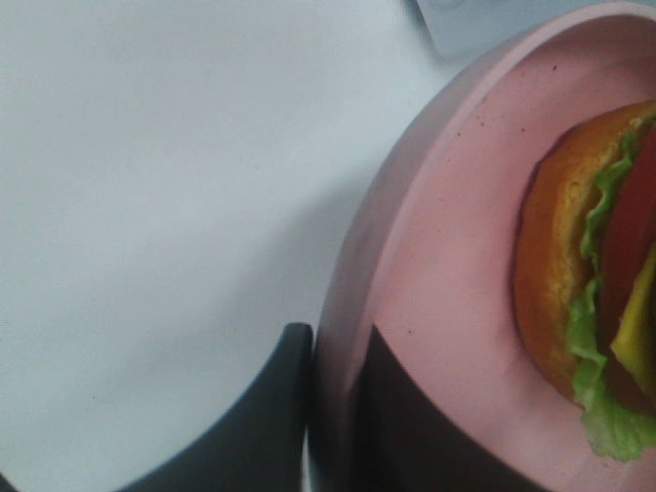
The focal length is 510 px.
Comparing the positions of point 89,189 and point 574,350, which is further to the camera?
point 89,189

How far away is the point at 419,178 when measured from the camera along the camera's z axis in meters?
0.100

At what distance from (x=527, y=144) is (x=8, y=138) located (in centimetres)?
22.2

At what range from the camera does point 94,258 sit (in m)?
0.256

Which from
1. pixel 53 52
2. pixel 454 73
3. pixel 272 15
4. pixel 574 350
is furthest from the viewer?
pixel 454 73

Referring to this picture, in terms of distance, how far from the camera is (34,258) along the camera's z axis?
0.243 metres

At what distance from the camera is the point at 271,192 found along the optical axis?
304 millimetres

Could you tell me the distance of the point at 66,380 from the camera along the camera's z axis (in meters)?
0.250

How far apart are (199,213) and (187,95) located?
0.209 feet

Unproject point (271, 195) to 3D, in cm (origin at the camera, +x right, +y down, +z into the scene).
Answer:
(-3.4, -2.0, 30.4)

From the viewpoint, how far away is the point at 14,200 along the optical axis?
9.38 inches

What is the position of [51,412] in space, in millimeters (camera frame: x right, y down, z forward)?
(-132, 88, 248)

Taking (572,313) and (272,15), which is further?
(272,15)

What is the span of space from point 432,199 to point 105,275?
18.4 centimetres

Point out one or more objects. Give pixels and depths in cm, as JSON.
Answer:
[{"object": "plate", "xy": [451, 257], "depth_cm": 15.2}, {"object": "burger", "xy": [559, 267], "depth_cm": 14.8}]

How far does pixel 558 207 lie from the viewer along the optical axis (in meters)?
0.150

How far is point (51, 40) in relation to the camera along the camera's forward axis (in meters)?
0.245

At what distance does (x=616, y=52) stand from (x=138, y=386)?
25.4cm
